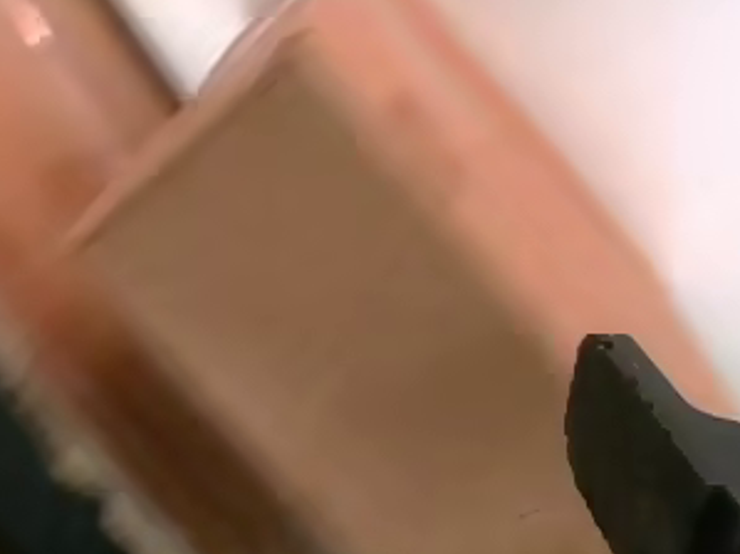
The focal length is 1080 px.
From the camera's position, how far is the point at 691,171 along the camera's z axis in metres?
0.427

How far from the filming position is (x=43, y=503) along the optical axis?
0.469 metres

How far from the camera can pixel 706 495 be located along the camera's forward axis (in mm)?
126

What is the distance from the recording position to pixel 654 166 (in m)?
0.426

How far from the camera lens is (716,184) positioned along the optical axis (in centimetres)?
43.1

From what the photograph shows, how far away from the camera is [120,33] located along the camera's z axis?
0.384 metres

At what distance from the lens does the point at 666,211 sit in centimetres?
43.3

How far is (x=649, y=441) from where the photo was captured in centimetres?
14.1
